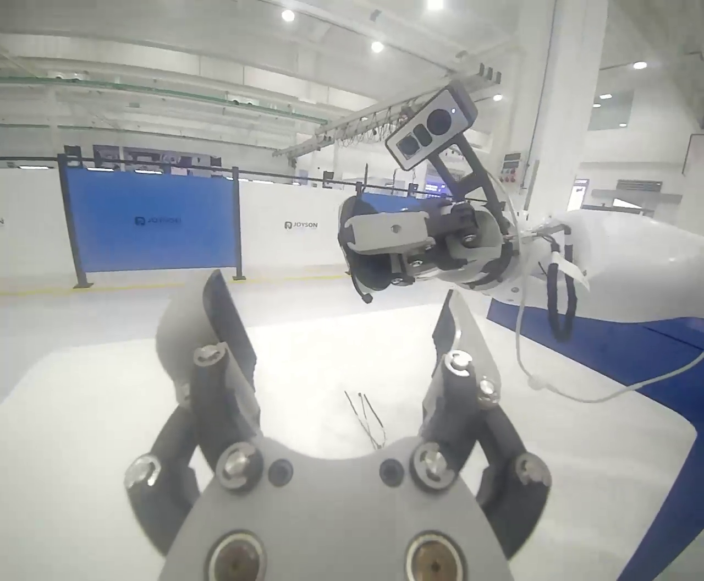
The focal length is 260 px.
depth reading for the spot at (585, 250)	20 centimetres
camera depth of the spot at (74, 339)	162 centimetres
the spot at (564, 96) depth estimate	363 centimetres
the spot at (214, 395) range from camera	7 centimetres
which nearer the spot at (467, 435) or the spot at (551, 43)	the spot at (467, 435)
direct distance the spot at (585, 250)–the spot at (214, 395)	27 centimetres
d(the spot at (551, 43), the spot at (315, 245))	458 centimetres
